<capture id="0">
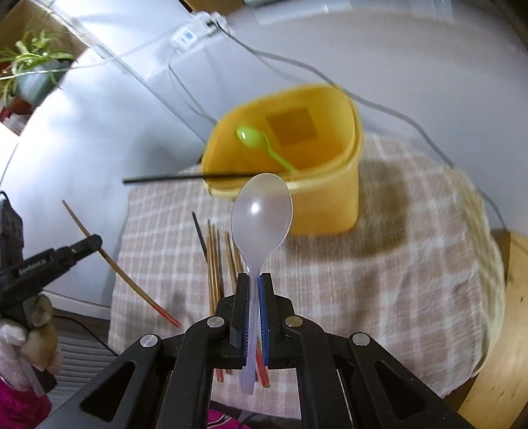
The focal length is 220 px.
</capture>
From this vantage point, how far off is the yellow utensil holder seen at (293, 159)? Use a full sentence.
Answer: The distance between the lens and the yellow utensil holder seen at (293, 159) is 27.3 centimetres.
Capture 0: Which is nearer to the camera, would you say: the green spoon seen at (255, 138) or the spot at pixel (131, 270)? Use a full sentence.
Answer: Of the green spoon seen at (255, 138) and the spot at pixel (131, 270), the lower depth value goes to the green spoon seen at (255, 138).
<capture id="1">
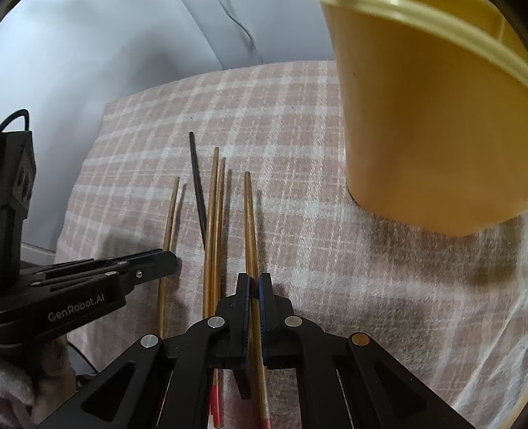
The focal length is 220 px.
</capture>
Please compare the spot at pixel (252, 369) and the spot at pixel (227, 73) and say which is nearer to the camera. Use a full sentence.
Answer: The spot at pixel (252, 369) and the spot at pixel (227, 73) differ in depth, and the closer of them is the spot at pixel (252, 369).
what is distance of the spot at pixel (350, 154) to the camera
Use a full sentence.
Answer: From where the picture was taken, the spot at pixel (350, 154) is about 10.4 centimetres away.
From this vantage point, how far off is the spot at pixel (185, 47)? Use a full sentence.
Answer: From where the picture was taken, the spot at pixel (185, 47) is about 35.4 centimetres away.
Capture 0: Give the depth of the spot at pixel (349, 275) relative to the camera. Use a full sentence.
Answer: The picture puts the spot at pixel (349, 275) at a depth of 22.5 centimetres.
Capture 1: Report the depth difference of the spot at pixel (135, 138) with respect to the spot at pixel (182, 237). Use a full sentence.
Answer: The distance from the camera to the spot at pixel (135, 138) exceeds that to the spot at pixel (182, 237) by 7.1 centimetres.
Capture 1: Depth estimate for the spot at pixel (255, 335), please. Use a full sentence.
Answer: Relative to the camera, the spot at pixel (255, 335) sits at a depth of 12.3 centimetres.
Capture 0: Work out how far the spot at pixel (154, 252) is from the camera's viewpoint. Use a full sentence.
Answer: Measured from the camera, the spot at pixel (154, 252) is 38.9 centimetres away.
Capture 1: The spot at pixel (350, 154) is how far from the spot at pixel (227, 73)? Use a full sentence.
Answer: The estimated distance from the spot at pixel (350, 154) to the spot at pixel (227, 73) is 21.4 centimetres.
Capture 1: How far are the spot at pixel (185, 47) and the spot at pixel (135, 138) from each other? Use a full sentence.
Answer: The actual distance between the spot at pixel (185, 47) and the spot at pixel (135, 138) is close to 29.7 centimetres.
